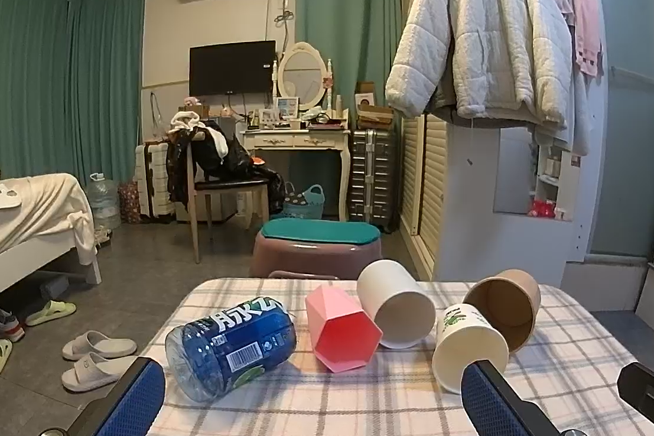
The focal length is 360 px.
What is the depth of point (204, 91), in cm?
271.4
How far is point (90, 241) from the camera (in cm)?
154.9
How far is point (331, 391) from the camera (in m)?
0.32
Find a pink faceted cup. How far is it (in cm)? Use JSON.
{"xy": [341, 336], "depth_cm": 33.9}
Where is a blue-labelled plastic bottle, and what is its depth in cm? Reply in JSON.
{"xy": [231, 348], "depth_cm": 29.8}
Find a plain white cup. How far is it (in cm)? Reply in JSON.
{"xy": [397, 306], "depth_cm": 36.8}
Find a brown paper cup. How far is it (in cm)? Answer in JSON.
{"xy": [506, 306], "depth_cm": 36.5}
